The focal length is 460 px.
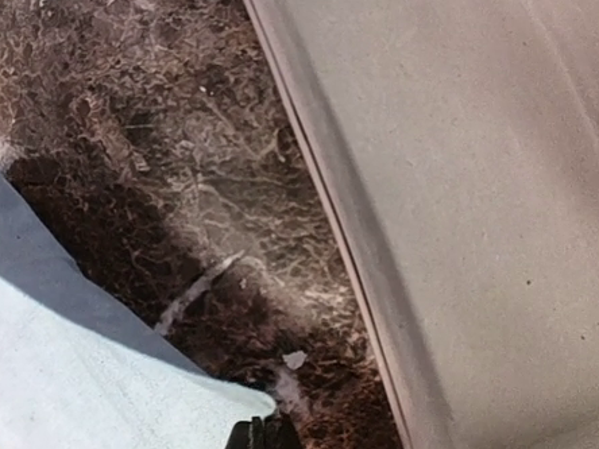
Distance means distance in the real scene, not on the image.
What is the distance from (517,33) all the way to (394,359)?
0.088 metres

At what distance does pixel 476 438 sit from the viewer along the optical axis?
0.340 ft

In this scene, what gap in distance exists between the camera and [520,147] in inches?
4.04

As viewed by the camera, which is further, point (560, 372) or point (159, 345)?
point (159, 345)

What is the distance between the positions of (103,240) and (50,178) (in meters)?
0.030

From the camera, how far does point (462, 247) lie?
10.6 cm

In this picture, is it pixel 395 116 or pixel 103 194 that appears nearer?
pixel 395 116

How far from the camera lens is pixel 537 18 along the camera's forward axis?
0.102 metres

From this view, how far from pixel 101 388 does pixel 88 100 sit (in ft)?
0.299

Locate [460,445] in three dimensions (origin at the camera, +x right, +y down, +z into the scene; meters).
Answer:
(0.042, 0.056, 0.104)

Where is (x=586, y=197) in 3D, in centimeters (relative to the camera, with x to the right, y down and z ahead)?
(7.1, -0.6, 9.9)

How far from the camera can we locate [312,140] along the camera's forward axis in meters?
0.113

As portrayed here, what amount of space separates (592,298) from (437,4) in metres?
0.084

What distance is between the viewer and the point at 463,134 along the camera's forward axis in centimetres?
10.6

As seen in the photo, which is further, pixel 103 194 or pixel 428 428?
pixel 103 194

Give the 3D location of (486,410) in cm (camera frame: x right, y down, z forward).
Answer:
(4.7, 4.6, 10.3)

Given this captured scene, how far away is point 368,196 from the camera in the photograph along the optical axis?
110mm

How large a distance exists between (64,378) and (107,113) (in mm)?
87

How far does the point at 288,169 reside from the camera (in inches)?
4.62

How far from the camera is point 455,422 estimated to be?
0.344 ft

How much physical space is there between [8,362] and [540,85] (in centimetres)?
18.7
